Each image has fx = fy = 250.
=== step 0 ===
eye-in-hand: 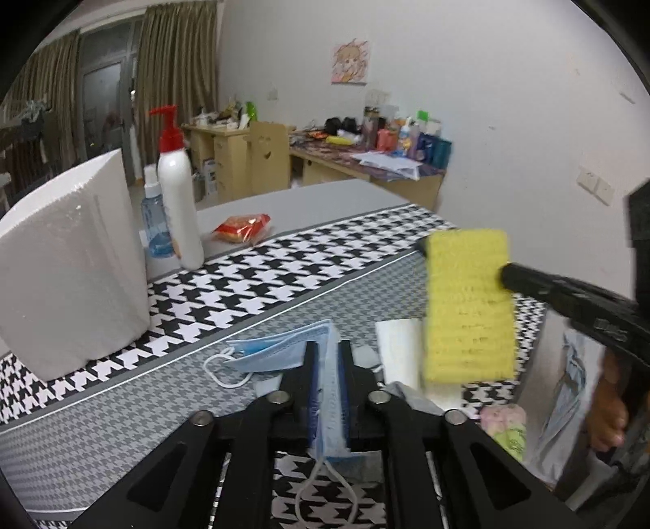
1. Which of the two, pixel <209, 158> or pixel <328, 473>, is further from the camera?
Pixel <209, 158>
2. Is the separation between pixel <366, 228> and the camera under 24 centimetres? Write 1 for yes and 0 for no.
0
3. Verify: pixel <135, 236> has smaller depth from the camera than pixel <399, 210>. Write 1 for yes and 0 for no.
1
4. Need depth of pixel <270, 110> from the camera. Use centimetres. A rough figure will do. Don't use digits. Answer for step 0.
One hundred eighty-one centimetres
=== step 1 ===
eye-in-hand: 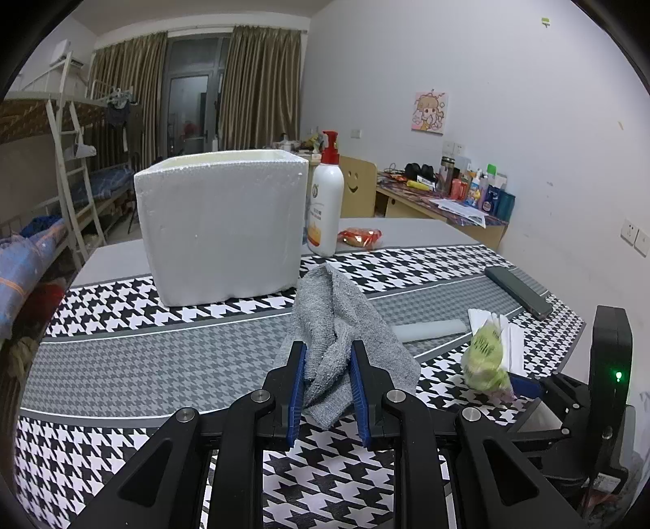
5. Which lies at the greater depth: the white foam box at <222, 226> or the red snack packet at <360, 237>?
The red snack packet
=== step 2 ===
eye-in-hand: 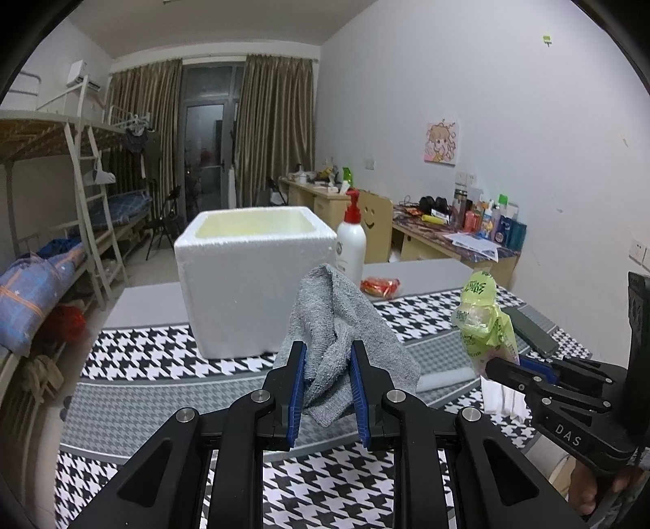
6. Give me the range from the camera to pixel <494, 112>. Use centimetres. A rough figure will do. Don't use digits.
Ninety-three centimetres
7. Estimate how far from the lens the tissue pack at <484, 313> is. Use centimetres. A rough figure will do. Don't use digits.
Fifteen centimetres
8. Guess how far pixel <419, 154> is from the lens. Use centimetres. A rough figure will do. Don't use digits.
One hundred fifty-nine centimetres
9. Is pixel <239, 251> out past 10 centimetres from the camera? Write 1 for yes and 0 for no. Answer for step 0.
1
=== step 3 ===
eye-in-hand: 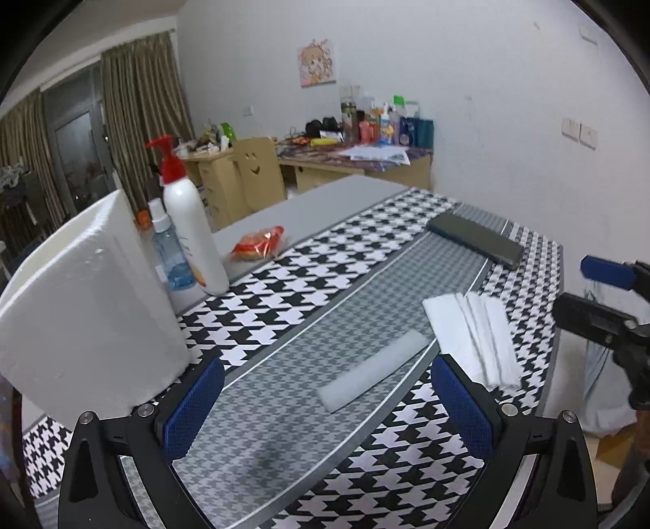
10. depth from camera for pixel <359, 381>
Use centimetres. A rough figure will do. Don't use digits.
Eighteen centimetres
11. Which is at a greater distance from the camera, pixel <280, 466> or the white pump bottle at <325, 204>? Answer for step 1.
The white pump bottle at <325, 204>
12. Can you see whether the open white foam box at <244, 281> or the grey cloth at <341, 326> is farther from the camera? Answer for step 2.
The open white foam box
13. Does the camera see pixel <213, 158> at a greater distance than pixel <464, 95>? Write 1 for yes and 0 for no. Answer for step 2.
1
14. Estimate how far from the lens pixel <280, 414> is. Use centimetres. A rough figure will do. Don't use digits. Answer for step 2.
Seven centimetres
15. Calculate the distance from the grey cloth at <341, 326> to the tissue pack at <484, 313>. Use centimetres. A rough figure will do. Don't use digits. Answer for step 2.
Eleven centimetres
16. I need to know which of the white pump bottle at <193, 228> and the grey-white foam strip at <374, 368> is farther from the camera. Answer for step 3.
The white pump bottle
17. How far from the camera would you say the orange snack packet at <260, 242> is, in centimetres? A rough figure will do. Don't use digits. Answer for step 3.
Thirty-three centimetres
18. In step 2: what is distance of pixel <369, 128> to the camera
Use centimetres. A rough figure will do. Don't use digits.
Two hundred eleven centimetres
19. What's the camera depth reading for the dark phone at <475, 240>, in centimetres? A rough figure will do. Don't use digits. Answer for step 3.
Thirty-two centimetres
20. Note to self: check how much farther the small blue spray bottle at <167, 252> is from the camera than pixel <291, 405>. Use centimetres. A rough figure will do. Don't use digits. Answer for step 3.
Nine centimetres
